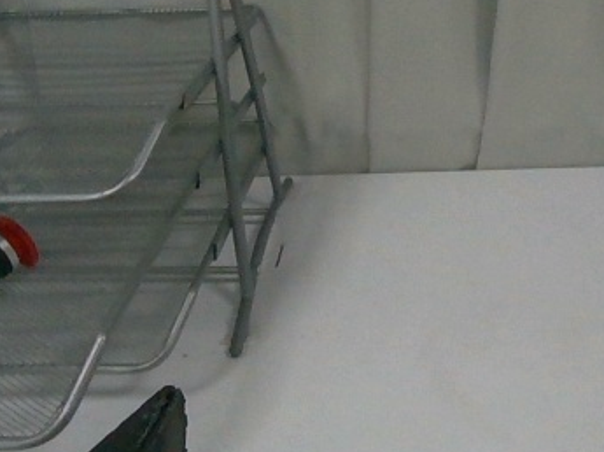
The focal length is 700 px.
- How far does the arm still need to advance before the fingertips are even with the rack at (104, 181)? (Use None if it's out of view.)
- 27.8 centimeters.
